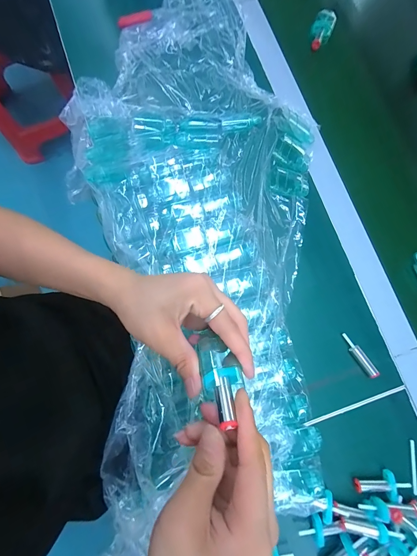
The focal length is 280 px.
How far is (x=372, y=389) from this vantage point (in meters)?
0.367

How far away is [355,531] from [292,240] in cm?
35.0

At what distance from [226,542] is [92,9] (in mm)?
1002

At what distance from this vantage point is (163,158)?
401mm

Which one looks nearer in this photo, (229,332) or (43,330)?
(229,332)

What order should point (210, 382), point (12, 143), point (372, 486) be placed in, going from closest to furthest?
point (210, 382) < point (372, 486) < point (12, 143)

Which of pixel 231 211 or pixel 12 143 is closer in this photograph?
pixel 231 211

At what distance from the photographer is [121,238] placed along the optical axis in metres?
0.374

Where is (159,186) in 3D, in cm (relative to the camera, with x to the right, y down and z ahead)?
(-6.9, -13.1, 40.1)

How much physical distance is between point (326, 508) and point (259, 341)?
19.8 centimetres

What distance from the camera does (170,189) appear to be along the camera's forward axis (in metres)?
0.400

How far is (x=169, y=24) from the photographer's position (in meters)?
0.435

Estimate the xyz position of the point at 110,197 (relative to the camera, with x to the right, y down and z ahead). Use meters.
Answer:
(-0.130, -0.108, 0.375)

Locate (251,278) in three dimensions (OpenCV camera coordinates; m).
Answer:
(0.058, 0.001, 0.377)

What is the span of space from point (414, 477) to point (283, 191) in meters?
0.399

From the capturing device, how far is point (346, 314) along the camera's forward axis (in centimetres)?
39.1

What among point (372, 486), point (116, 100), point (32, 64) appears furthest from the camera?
point (32, 64)

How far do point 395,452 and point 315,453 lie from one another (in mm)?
105

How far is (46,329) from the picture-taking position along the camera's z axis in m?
0.390

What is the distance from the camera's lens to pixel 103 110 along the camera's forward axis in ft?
1.345

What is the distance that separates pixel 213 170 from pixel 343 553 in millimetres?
494

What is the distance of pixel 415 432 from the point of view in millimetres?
356

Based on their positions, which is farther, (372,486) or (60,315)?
(60,315)
